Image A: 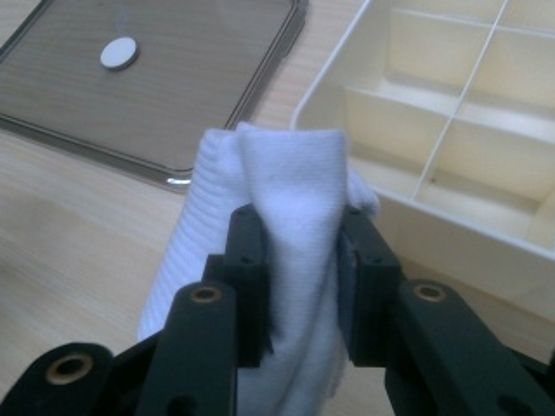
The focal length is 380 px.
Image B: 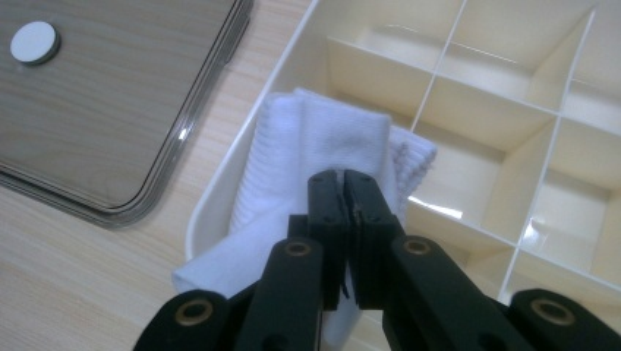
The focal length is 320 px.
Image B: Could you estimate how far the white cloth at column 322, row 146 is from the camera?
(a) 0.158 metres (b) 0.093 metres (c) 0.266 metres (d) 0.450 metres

b

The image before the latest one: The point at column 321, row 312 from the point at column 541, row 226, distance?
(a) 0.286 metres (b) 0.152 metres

b

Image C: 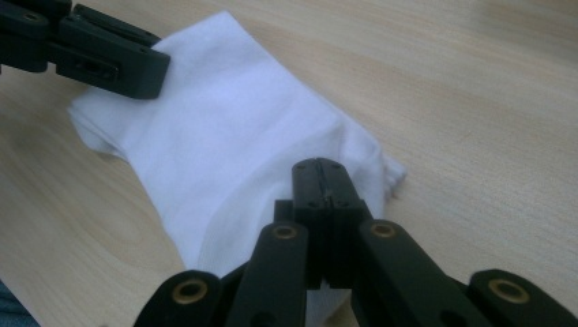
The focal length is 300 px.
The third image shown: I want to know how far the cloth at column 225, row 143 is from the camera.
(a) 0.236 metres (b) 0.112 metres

b

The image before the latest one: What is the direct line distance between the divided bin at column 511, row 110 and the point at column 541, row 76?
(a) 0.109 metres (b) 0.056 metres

b

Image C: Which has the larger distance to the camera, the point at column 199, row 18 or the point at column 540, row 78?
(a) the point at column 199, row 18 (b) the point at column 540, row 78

a

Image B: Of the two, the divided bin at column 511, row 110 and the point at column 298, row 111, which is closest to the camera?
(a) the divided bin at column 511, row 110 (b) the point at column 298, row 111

b

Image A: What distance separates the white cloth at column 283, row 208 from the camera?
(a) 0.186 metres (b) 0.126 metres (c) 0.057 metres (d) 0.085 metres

d

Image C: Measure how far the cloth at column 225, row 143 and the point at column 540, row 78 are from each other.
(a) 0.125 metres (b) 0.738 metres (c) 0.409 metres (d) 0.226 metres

a

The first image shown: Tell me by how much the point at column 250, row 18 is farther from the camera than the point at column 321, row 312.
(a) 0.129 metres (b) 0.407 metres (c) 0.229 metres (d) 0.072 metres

c

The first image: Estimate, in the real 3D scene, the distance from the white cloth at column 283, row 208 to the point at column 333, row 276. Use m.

0.021 metres

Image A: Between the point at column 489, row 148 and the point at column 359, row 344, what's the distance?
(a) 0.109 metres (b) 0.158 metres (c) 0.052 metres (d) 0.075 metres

b

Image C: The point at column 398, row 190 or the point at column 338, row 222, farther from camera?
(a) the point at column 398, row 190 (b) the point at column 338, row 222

a

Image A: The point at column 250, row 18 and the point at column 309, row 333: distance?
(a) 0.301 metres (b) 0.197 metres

a

